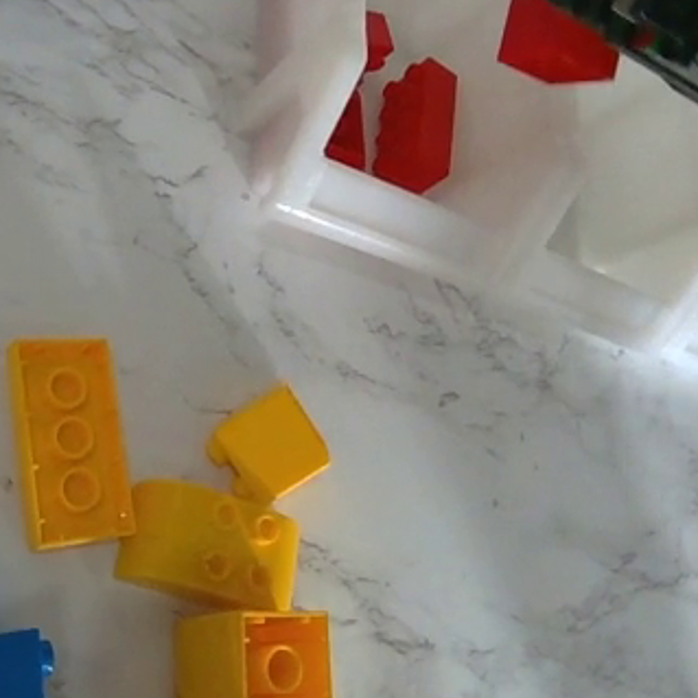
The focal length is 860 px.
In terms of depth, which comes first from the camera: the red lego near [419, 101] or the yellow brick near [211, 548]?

the yellow brick

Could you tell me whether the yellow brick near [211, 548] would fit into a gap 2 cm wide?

no

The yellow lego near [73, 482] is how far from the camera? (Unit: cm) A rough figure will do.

approx. 26 cm

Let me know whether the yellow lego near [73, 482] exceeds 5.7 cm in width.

no

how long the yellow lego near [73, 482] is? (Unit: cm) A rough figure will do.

approx. 6 cm

